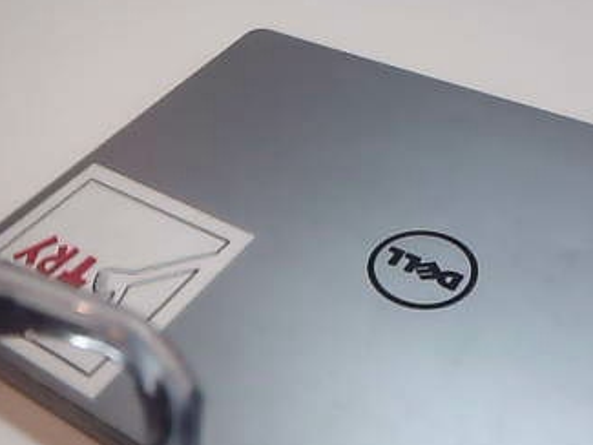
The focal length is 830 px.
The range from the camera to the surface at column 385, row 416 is 260 mm.
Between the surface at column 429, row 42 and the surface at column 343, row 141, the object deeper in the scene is the surface at column 429, row 42.
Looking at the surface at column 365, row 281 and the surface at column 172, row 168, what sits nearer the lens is the surface at column 365, row 281.
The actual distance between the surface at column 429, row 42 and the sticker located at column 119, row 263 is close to 231 mm.
